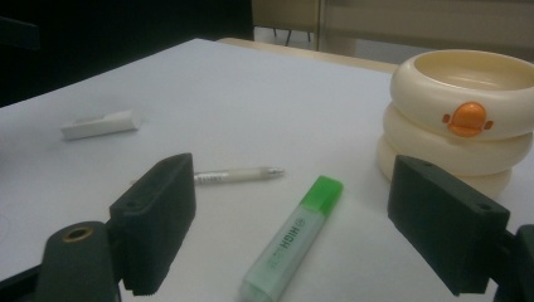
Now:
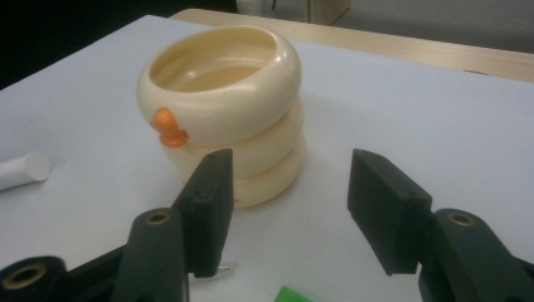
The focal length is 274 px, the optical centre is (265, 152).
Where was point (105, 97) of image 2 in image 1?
[174, 86]
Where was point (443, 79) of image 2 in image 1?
hidden
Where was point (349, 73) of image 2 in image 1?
[360, 81]
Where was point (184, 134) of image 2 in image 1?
moved
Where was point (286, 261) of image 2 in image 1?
[319, 173]
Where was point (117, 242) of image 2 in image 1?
[200, 162]
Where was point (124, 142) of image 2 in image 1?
[194, 112]
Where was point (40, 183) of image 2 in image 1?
[135, 131]
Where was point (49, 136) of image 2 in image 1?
[135, 106]
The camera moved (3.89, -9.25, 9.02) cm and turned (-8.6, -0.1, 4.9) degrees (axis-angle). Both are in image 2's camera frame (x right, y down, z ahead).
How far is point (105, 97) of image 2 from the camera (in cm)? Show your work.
In image 1: (174, 86)
Lens distortion: small
Without the rotation = (174, 86) rotated by (8.6, 0.1, -4.9) degrees = (163, 49)
Shift in x = 163 - 105 = 58 px
Pixels from centre = 163 - 265 = -102 px
Depth = (focal length * move right - pixels from centre * move ahead) / shift = (274 * 3.89 - (-102) * 9.02) / 58 = (1065.86 - (-920.04)) / 58 = 1985.9 / 58 = 34.2 cm
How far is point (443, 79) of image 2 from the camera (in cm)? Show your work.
In image 1: hidden, so can't triangulate
Depth by eye ~ 27.4 cm
